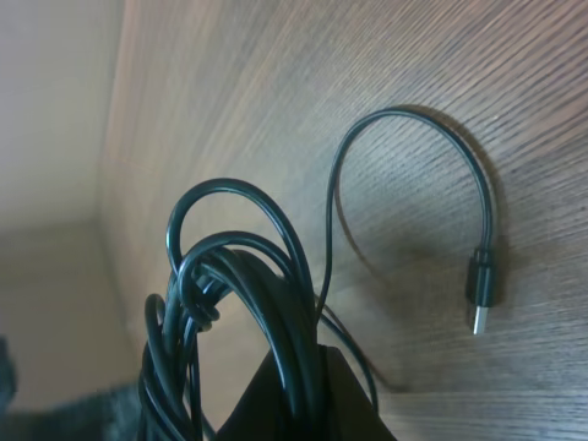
Is the spot at (x=206, y=71) more than 20 cm from where the picture was taken?
a. Yes
b. No
-> a.
Can you tell me whether the spot at (x=214, y=32) or the spot at (x=22, y=354) is closer to the camera?
a. the spot at (x=22, y=354)
b. the spot at (x=214, y=32)
-> b.
Out of the spot at (x=286, y=206) and the spot at (x=53, y=93), which is closer in?
a. the spot at (x=53, y=93)
b. the spot at (x=286, y=206)
-> b.
Find which of the spot at (x=267, y=37) and the spot at (x=249, y=325) lies farther from the camera.
a. the spot at (x=249, y=325)
b. the spot at (x=267, y=37)
-> a.
